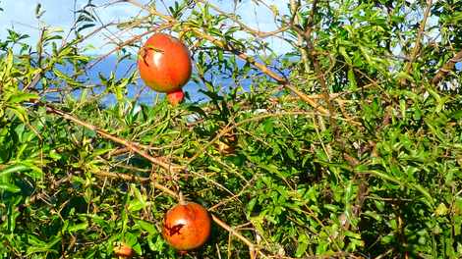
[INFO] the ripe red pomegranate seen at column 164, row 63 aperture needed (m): 0.07
